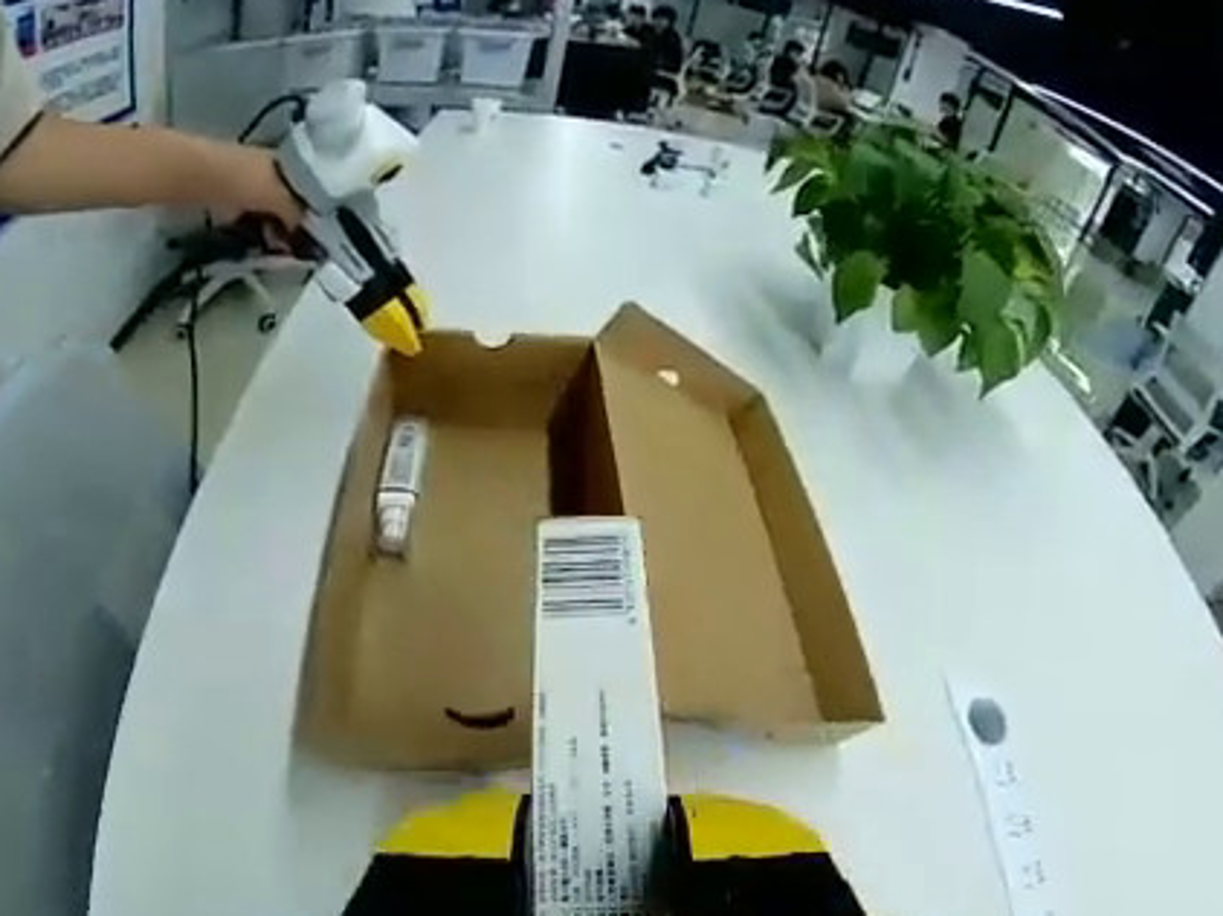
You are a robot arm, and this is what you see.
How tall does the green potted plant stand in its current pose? Its top is 0.272 m up.
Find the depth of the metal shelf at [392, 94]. 1.813 m from the camera.
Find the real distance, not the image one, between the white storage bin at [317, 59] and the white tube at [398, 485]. About 2.284 m apart.
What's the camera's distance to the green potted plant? 0.486 m or so.
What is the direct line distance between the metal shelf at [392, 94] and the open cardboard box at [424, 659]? approx 2.390 m
